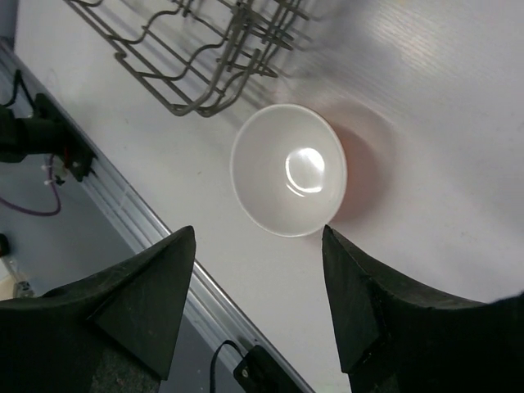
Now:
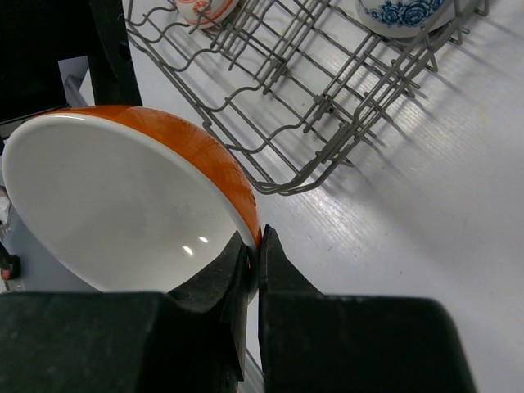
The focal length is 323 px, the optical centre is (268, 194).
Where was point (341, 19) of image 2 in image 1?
out of view
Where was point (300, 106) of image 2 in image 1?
[221, 23]
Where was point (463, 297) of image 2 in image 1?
[392, 191]
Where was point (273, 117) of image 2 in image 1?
[197, 40]
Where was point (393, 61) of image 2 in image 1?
out of view
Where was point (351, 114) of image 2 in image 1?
[268, 20]
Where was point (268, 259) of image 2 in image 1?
on the gripper
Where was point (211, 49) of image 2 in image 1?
out of view
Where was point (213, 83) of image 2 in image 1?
[135, 14]
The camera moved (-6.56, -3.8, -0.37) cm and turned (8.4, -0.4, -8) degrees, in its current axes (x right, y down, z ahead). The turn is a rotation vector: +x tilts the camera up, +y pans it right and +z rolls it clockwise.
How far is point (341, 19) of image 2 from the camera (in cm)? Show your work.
Same point in image 1: out of view, so can't triangulate
Depth by eye ≈ 36.1 cm
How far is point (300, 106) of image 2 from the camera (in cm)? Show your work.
Same point in image 1: (221, 23)
Lens distortion: small
Corrected for the turn = (221, 23) rotated by (-8.4, 0.4, 8) degrees = (246, 75)
Parallax in x = 246 - 300 = -54 px
Pixels from centre = 246 - 268 = -22 px
Depth = (focal length · move right - pixels from centre · move ahead) / parallax = (323 · (-6.56) - (-22) · (-0.37)) / (-54) = (-2118.88 - 8.14) / (-54) = -2127.02 / (-54) = 39.4 cm
